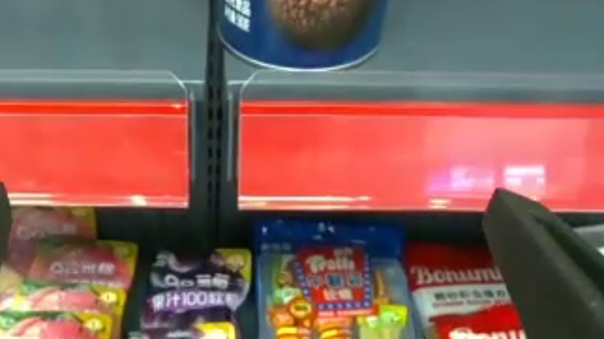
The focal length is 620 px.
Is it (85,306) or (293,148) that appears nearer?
(293,148)

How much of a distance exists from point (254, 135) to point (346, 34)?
4.7 cm

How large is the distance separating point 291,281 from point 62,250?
24.5 cm

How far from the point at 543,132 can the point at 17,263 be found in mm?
548

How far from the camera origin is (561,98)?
9.43 inches

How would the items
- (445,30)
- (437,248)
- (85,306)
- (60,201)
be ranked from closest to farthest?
(60,201) → (445,30) → (85,306) → (437,248)

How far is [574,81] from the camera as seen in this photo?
0.243m

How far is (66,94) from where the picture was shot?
0.212 m

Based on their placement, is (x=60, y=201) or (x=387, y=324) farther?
(x=387, y=324)

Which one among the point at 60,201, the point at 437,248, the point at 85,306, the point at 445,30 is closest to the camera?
the point at 60,201

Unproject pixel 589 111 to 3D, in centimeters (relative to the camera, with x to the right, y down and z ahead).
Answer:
(10.0, -1.9, 24.1)

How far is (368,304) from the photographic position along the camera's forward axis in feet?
1.980

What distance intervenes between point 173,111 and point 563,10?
171 millimetres

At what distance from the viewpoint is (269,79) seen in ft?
0.734

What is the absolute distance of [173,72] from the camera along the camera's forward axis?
225 millimetres

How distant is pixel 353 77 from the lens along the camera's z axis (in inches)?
9.05

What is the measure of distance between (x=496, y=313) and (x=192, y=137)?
47.1 centimetres

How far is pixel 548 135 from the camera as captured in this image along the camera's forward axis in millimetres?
240

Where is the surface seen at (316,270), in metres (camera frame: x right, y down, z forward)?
(0.012, 0.103, 0.623)

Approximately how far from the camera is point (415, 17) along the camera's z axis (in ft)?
0.874

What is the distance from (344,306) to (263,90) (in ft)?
1.349

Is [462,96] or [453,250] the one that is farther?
[453,250]

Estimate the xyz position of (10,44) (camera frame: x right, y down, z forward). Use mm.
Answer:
(-113, -49, 229)
